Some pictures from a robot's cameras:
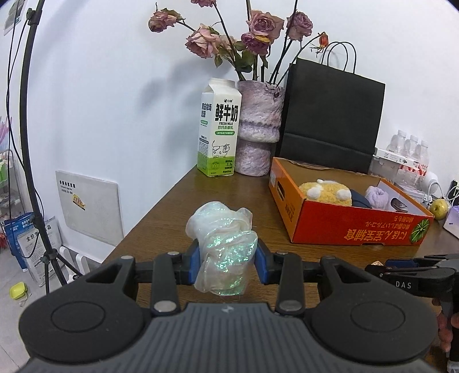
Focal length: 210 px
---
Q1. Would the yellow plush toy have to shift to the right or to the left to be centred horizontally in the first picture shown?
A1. left

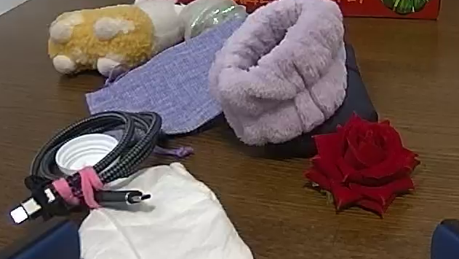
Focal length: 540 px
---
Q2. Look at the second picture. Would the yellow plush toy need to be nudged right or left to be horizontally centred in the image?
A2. right

